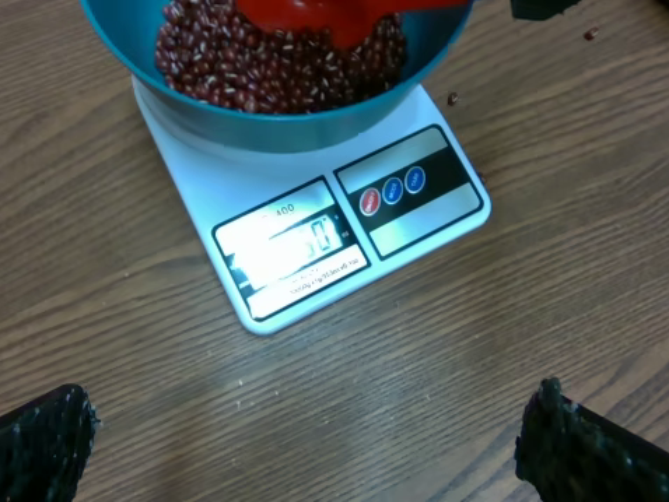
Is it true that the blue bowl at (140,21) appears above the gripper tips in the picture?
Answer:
Yes.
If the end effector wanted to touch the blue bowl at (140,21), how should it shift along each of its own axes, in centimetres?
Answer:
Looks like 8.8 centimeters to the left, 7.6 centimeters up and 18.7 centimeters forward.
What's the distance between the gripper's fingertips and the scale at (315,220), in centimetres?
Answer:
15.6 centimeters, roughly.
